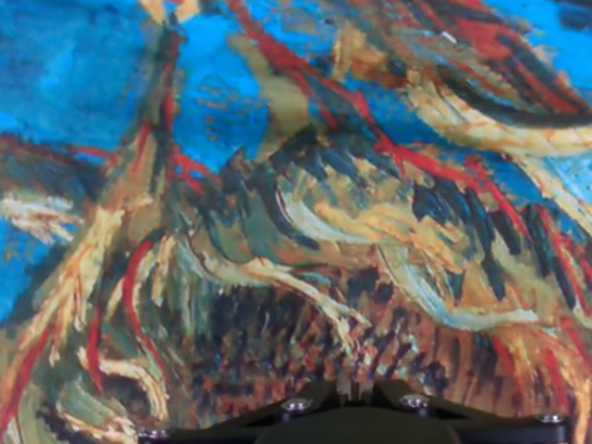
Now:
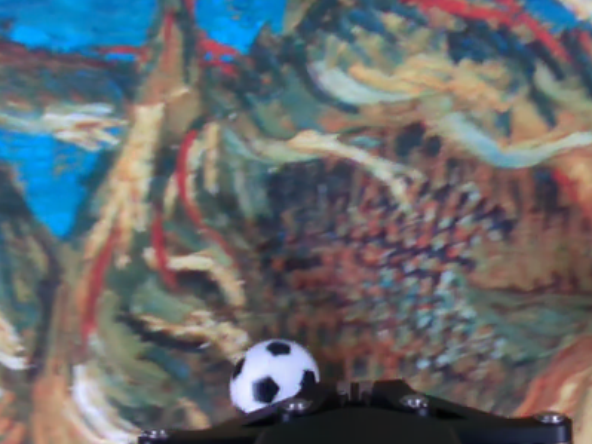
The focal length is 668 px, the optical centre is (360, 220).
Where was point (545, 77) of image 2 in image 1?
[501, 248]
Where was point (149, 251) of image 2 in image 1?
[83, 350]
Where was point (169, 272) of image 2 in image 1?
[99, 374]
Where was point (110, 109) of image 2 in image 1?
[70, 205]
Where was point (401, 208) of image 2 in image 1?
[341, 348]
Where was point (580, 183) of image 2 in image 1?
[517, 358]
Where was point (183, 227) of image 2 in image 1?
[121, 333]
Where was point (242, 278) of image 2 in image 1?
[169, 393]
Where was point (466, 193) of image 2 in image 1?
[407, 345]
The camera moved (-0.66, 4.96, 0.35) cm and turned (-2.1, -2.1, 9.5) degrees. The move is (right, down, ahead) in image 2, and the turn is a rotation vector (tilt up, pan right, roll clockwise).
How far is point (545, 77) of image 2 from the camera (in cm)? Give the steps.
Match in image 1: (501, 248)
Lens distortion: small
With the camera's turn undone = (501, 248) rotated by (2.1, 2.1, -9.5) degrees = (527, 198)
Disparity in y = 198 − 77 = 121 px
Pixels from centre = 198 − 220 = -22 px
Depth = (focal length × move down − pixels from centre × move ahead) ÷ disparity = (668 × 4.96 − (-22) × 0.35) ÷ 121 = (3313.28 − (-7.7)) ÷ 121 = 3320.98 ÷ 121 = 27.4 cm
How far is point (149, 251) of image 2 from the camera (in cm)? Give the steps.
Match in image 1: (83, 350)
Lens distortion: small
With the camera's turn undone = (83, 350) rotated by (2.1, 2.1, -9.5) degrees = (136, 364)
Disparity in y = 364 − 251 = 113 px
Pixels from centre = 364 − 220 = 144 px
Depth = (focal length × move down − pixels from centre × move ahead) ÷ disparity = (668 × 4.96 − 144 × 0.35) ÷ 113 = (3313.28 − 50.4) ÷ 113 = 3262.88 ÷ 113 = 28.9 cm
